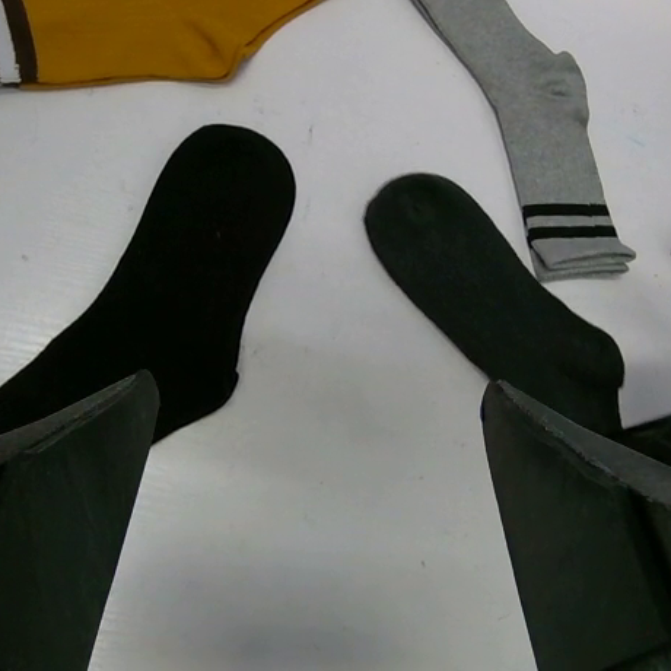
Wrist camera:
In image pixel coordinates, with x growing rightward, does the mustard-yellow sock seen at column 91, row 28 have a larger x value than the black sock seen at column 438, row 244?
No
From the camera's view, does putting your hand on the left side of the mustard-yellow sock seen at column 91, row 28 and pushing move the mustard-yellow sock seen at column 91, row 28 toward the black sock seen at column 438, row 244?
Yes
